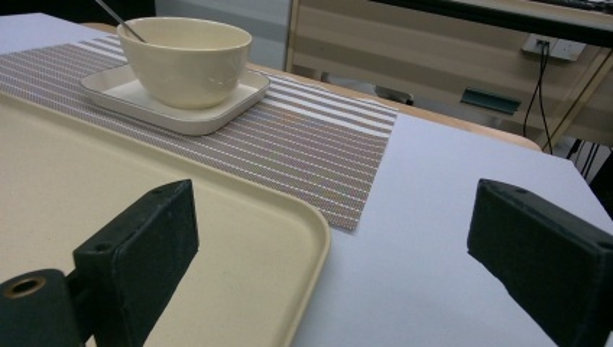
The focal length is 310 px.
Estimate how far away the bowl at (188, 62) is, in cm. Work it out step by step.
Actual size ~ 10.1 cm
Edges: (129, 62), (245, 62)
Apparent size = 245 - 129 = 116 px
Distance from the camera = focal length * actual size / apparent size = 310 * 10.1 / 116 = 27.0 cm
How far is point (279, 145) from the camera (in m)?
0.29
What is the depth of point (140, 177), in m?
0.22
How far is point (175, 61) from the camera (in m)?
0.26
